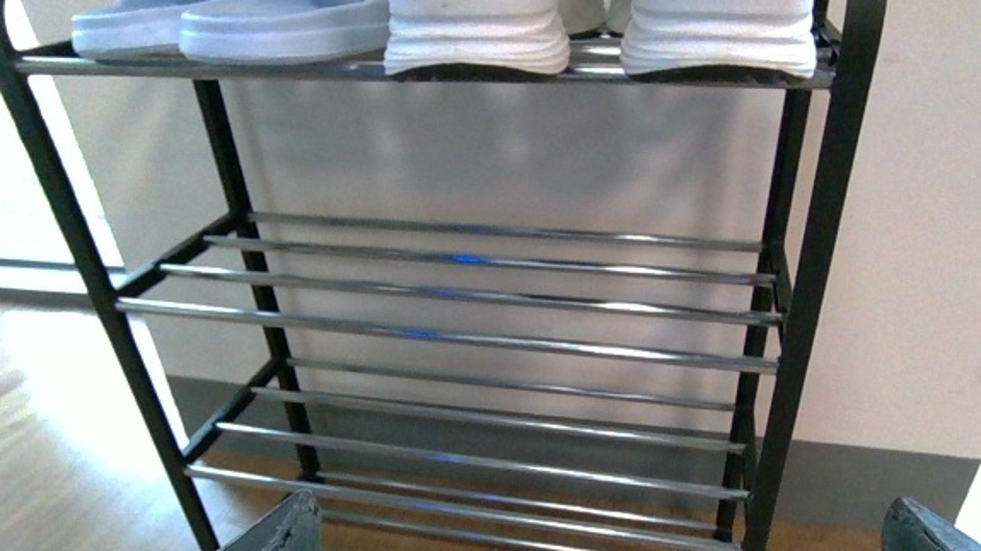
* **the laced sneaker at (475, 9) L-R distance from jaws (metres):** 0.043 to the left
* **Tool tip up/down in camera frame to the laced sneaker at (475, 9):** up
* **sensor-to-laced sneaker at (475, 9) distance (metres):** 0.326
